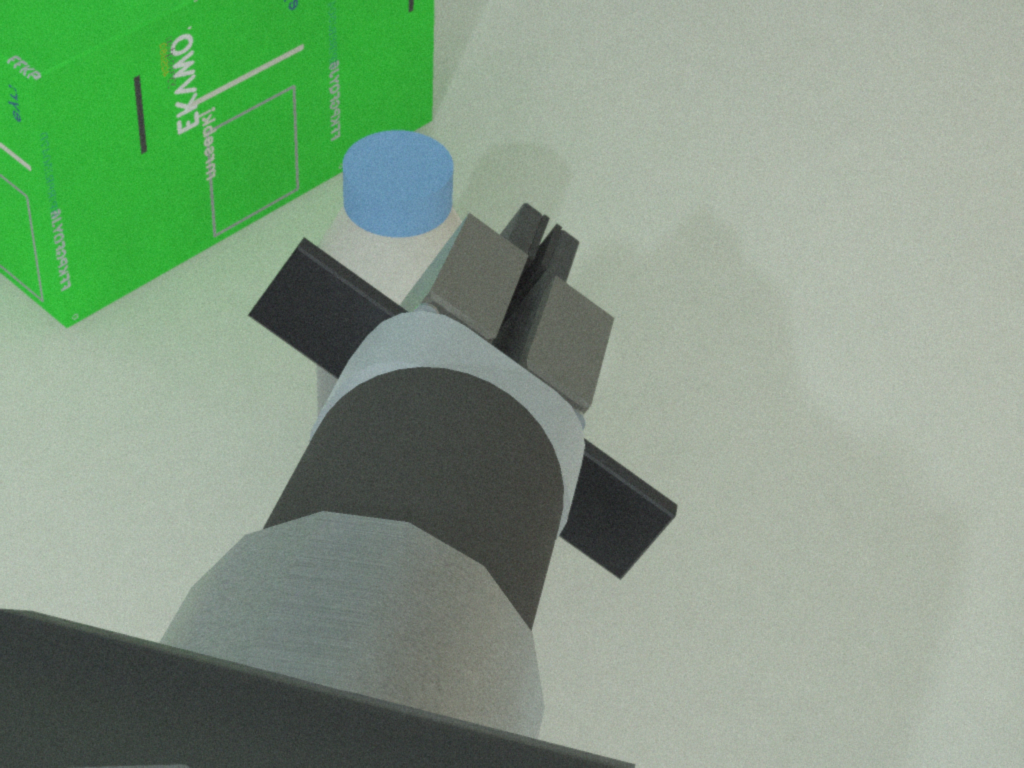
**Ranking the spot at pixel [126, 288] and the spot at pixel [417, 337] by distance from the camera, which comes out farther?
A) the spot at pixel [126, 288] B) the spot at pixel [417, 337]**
A)

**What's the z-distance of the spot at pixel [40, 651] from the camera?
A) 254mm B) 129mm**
A)

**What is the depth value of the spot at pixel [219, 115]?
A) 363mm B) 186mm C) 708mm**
C)

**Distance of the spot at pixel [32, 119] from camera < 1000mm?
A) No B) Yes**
B)

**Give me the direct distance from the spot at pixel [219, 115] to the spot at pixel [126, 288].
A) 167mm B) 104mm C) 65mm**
C)

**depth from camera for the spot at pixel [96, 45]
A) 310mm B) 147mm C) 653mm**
C)

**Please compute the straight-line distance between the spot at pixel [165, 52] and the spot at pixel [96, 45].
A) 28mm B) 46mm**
A)

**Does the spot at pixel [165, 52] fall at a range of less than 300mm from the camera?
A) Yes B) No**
B)

